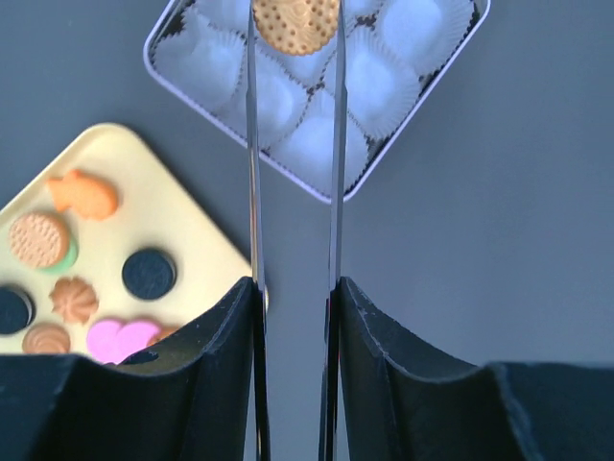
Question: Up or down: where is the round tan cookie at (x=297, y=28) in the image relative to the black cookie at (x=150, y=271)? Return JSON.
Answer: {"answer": "up"}

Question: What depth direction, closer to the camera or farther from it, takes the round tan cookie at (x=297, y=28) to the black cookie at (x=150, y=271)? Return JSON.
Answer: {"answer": "farther"}

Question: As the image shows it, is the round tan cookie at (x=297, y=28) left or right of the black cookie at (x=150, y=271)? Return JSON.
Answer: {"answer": "right"}

